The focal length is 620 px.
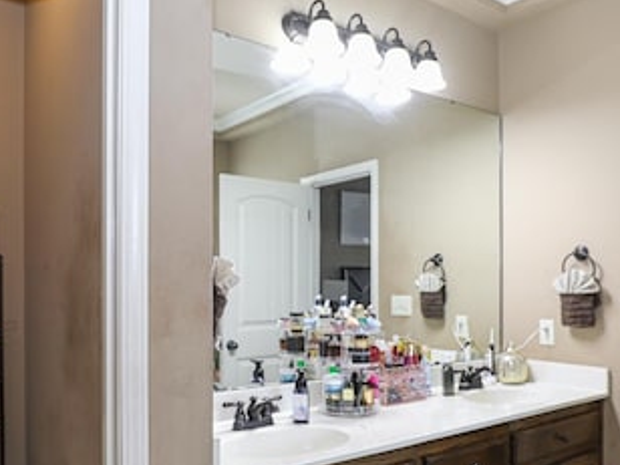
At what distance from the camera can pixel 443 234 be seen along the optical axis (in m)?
2.84

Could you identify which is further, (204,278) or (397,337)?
(397,337)

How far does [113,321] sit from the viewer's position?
130cm

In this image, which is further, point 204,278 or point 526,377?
point 526,377

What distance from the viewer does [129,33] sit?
4.36 feet

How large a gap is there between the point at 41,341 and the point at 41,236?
15.3 inches

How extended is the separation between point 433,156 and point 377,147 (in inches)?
13.4

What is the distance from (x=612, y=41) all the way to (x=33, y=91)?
7.65 ft

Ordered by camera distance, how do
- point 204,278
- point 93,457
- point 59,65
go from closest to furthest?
point 204,278 → point 93,457 → point 59,65

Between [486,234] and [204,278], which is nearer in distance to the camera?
[204,278]

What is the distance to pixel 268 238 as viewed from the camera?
2297 millimetres

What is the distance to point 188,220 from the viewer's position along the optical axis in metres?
1.38

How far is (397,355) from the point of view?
94.9 inches

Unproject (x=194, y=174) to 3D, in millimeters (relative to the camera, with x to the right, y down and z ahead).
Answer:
(-251, -123, 1392)

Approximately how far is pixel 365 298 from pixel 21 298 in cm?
142

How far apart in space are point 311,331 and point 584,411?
1186 millimetres

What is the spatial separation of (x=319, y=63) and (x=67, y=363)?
137cm

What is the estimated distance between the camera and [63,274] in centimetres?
206

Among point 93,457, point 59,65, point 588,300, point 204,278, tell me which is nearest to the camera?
point 204,278

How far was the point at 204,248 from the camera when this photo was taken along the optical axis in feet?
4.61

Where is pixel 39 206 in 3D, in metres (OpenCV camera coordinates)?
(-1.00, -0.09, 2.37)

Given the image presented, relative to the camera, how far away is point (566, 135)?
2752 mm

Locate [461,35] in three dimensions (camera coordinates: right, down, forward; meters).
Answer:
(0.70, -0.89, 2.93)
